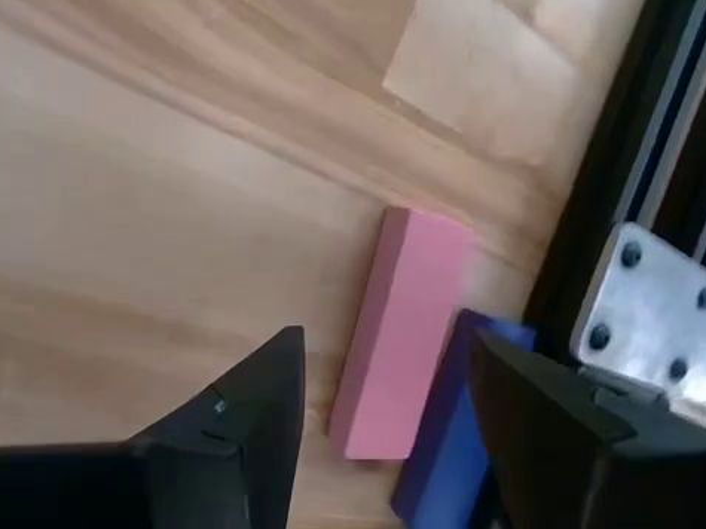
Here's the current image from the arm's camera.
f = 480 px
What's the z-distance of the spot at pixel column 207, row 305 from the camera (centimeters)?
Looks like 13.4 cm.

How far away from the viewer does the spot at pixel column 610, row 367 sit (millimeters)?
Around 181 mm.

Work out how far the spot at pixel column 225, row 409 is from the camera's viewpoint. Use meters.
That's 0.068 m.

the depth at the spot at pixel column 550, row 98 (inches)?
Approximately 7.0 in.

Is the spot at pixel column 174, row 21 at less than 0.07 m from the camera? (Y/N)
N

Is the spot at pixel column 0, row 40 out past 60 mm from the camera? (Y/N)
Y

